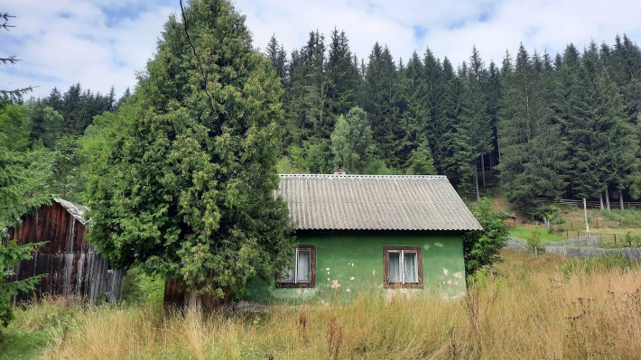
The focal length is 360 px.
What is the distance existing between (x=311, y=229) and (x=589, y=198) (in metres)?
44.3

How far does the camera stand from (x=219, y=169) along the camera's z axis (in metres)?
7.22

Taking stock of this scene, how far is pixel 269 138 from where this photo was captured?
789 centimetres

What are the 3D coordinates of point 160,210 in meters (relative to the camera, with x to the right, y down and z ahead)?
(-3.03, 0.58, 6.86)

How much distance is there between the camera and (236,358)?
4.83 metres

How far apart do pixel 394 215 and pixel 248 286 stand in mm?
5056

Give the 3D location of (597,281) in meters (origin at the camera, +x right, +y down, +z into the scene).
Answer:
(4.38, 1.60, 5.75)

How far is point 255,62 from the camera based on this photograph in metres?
8.38

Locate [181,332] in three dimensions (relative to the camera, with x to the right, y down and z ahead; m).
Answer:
(-2.16, 2.37, 5.63)

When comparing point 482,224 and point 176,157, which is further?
point 482,224

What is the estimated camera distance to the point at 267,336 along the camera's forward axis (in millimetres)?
5520

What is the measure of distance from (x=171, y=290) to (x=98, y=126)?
114 ft

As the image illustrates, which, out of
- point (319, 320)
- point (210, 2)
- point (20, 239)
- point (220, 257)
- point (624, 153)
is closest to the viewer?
point (319, 320)

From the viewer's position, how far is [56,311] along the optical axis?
10.2m

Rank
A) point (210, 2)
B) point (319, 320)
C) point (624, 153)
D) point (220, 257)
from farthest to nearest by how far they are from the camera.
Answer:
point (624, 153)
point (210, 2)
point (220, 257)
point (319, 320)

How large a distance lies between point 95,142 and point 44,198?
21798 millimetres

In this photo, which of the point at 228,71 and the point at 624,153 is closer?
the point at 228,71

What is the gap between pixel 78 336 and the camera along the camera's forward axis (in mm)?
5465

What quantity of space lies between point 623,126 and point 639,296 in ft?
163

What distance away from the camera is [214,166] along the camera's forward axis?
23.3ft

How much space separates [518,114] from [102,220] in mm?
47672

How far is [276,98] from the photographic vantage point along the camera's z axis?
27.2 feet

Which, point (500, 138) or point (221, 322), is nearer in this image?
point (221, 322)
